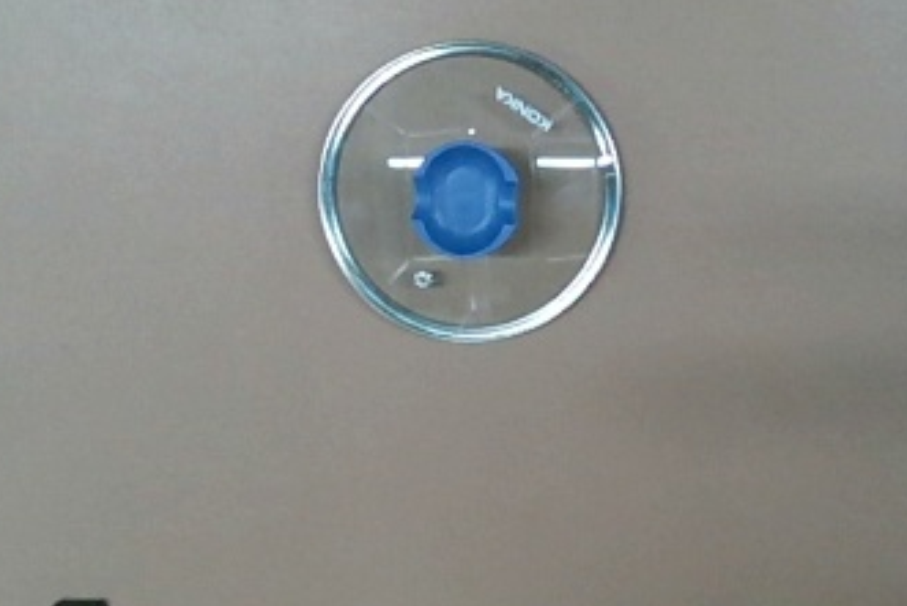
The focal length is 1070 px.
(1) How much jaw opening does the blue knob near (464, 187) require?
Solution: Around 55 mm
